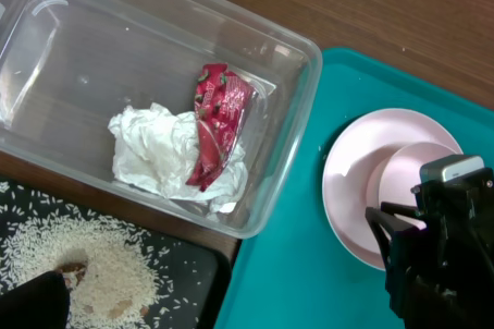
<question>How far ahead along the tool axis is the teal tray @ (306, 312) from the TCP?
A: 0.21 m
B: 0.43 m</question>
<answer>A</answer>
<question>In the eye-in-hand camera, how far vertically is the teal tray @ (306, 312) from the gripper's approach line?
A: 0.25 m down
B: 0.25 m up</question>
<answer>A</answer>
